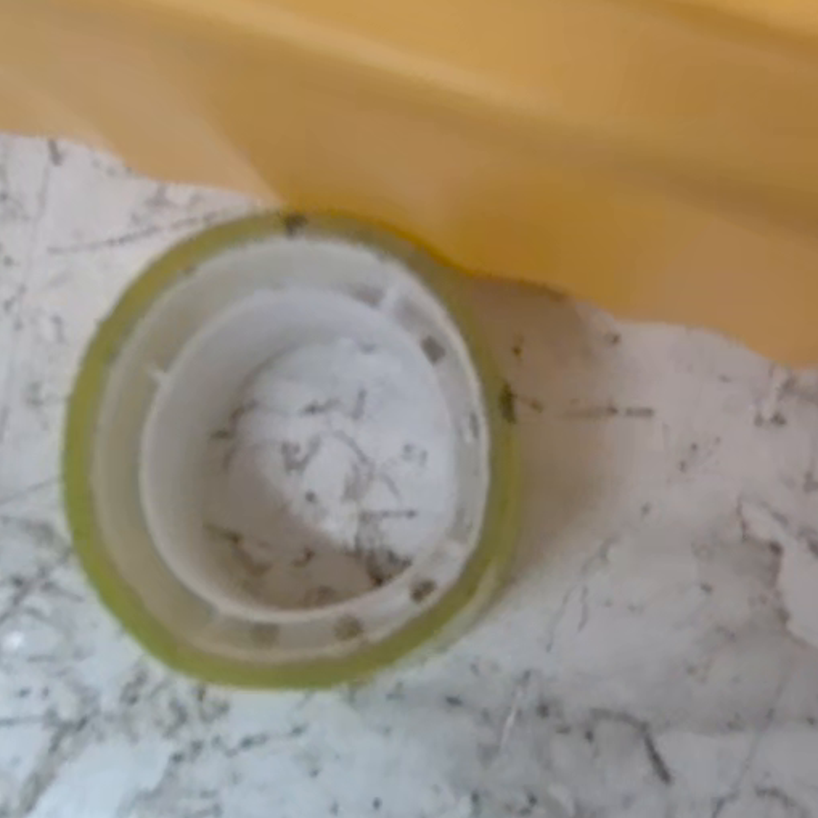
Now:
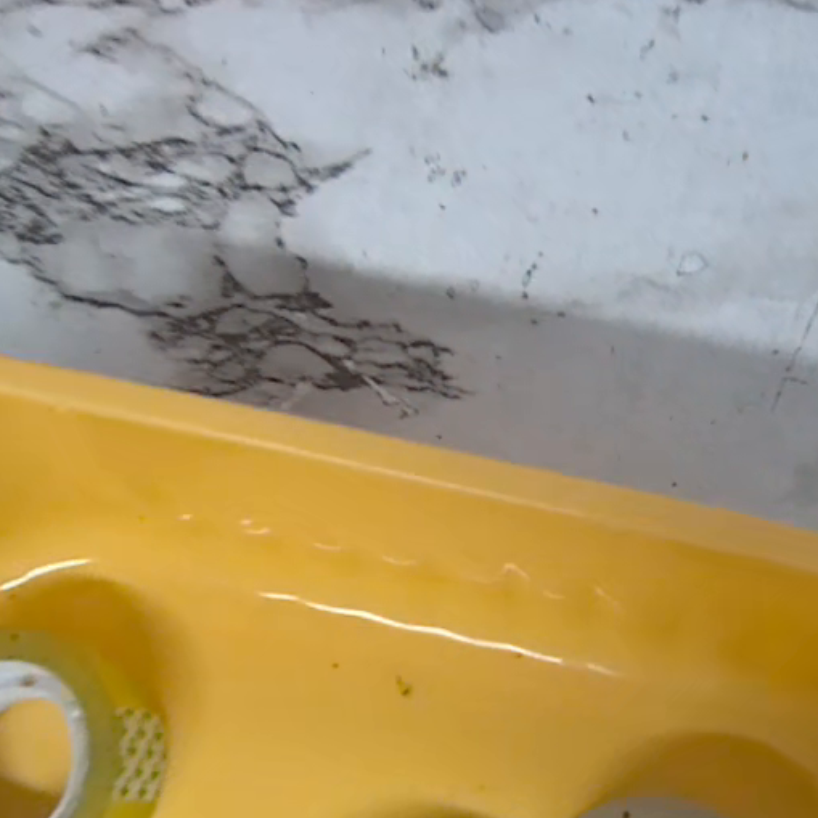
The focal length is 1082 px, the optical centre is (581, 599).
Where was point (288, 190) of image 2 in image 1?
out of view
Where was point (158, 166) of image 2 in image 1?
out of view
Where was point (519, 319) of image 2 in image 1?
out of view
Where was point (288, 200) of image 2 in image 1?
out of view
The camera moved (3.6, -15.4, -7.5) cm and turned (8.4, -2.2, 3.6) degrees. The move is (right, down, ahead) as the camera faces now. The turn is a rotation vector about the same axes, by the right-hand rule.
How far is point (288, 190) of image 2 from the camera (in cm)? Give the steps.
In image 1: out of view, so can't triangulate
Estimated depth ≈ 24.2 cm
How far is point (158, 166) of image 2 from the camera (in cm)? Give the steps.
In image 1: out of view, so can't triangulate
Estimated depth ≈ 24.5 cm
